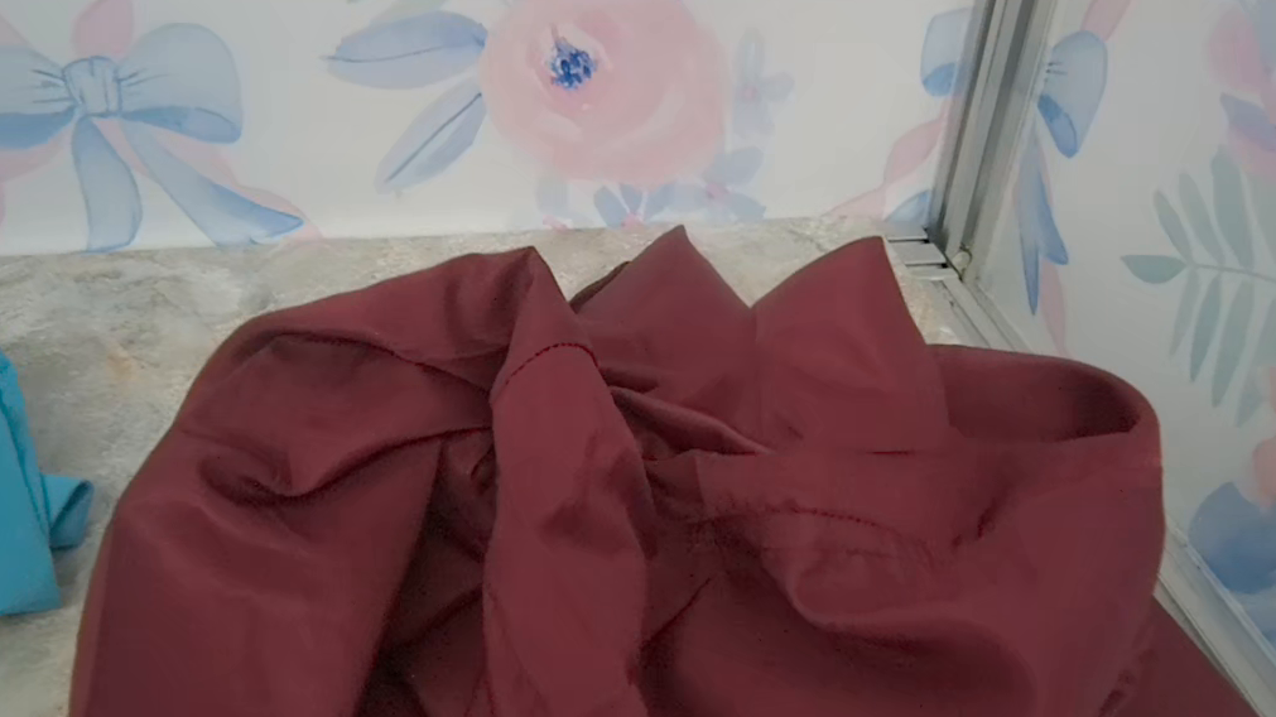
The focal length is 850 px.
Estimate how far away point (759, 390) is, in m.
0.24
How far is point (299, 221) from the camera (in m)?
0.51
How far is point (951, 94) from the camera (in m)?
0.54
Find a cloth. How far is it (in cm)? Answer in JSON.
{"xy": [775, 516], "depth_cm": 20.9}
